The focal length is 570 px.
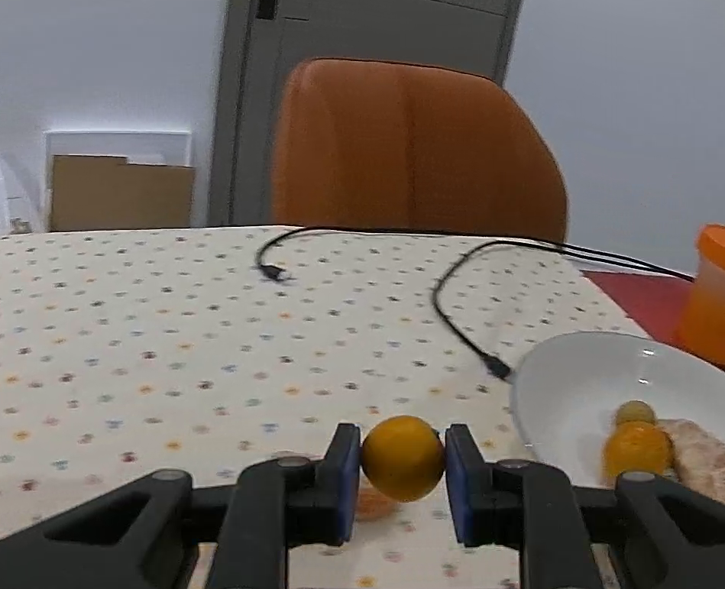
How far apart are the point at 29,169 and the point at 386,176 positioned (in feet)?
4.38

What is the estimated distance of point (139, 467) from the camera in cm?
26.6

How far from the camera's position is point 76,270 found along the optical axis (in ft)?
1.40

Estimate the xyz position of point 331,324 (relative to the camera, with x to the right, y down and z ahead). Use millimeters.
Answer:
(-23, 21, 410)

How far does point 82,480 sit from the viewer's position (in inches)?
9.86

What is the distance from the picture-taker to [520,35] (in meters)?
1.61

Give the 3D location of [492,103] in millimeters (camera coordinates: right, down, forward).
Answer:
(184, -276, 773)

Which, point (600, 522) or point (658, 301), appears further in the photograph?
point (658, 301)

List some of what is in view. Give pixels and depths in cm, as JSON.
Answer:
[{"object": "small greenish fruit", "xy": [632, 412], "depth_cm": 31.6}, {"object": "white plate", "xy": [573, 373], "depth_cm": 35.3}, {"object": "orange chair", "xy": [419, 151], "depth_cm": 74.5}, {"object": "small yellow-orange fruit", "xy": [403, 456], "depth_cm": 12.9}, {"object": "peeled citrus", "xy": [705, 466], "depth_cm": 28.4}]

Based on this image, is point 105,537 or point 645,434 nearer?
point 105,537

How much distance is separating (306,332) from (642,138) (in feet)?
3.48

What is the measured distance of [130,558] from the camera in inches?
2.64

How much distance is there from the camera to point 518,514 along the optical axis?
0.310ft

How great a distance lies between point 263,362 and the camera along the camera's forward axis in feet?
1.17

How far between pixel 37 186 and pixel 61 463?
158.2 centimetres

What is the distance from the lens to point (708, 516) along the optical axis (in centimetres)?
7.5

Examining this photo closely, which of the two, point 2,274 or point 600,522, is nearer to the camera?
point 600,522

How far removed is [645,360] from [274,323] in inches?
10.47
